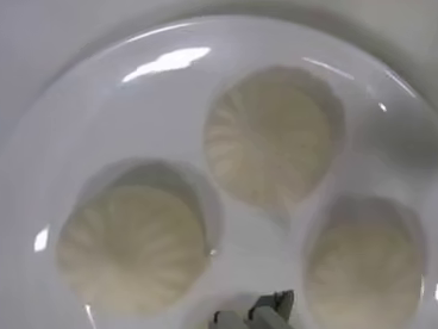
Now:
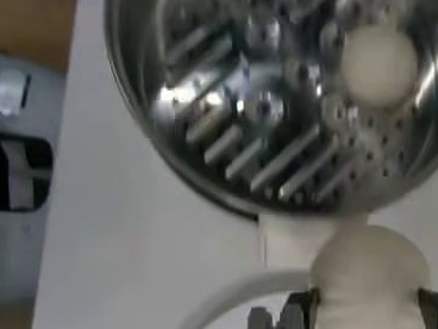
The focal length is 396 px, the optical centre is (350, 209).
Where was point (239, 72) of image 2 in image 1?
out of view
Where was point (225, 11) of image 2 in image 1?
out of view
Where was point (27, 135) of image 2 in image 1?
out of view
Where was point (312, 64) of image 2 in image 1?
out of view
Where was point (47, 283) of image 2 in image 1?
out of view
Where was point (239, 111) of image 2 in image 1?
out of view
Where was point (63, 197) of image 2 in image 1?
out of view
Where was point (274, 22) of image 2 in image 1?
out of view
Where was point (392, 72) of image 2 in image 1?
out of view
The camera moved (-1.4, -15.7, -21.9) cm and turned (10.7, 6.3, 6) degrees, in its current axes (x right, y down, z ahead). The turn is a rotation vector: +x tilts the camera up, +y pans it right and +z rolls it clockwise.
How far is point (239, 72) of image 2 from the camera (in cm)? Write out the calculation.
In image 1: out of view, so can't triangulate
Depth ~ 36.3 cm
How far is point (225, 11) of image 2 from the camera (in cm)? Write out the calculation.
In image 1: out of view, so can't triangulate
Depth ~ 36.5 cm
